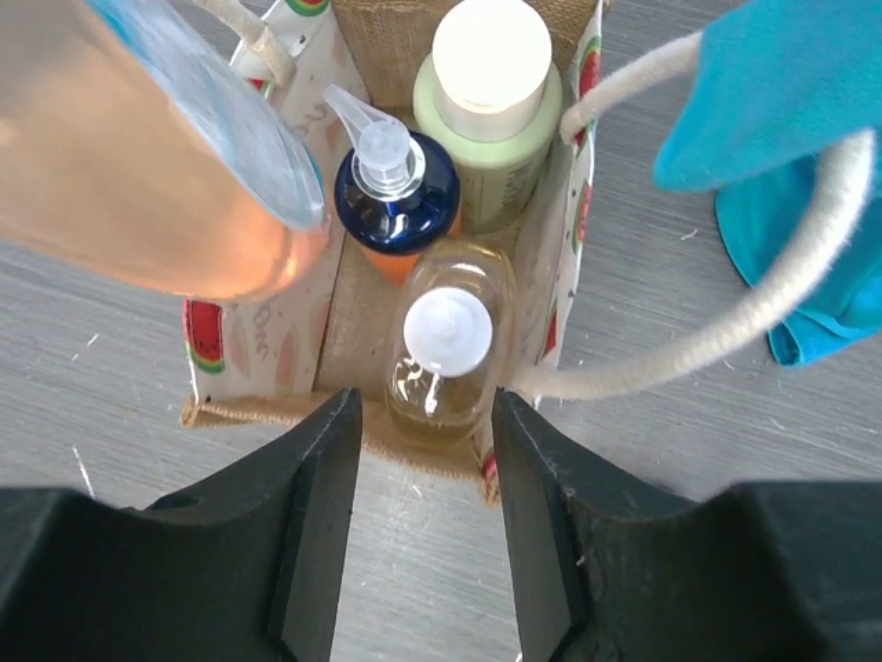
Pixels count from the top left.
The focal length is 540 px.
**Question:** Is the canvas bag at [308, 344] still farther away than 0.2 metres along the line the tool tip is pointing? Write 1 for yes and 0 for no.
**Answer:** 0

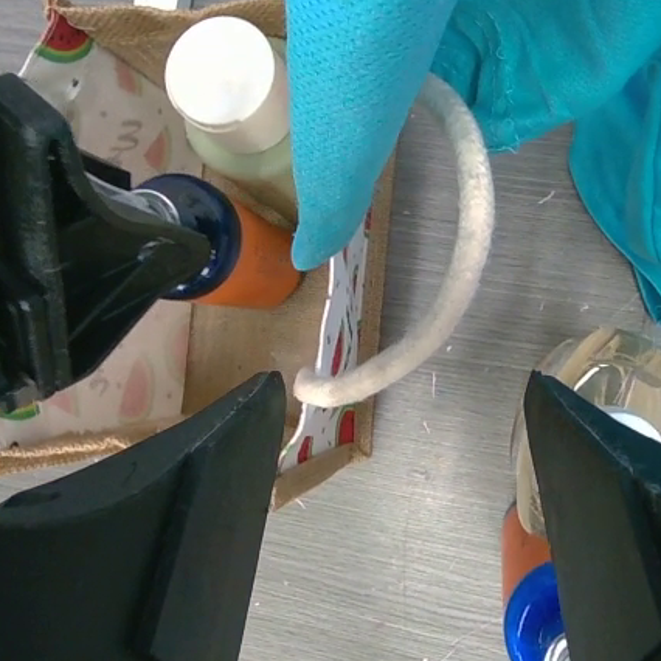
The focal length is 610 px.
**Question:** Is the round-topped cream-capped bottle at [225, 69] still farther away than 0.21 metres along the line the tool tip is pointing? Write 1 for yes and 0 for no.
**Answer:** 0

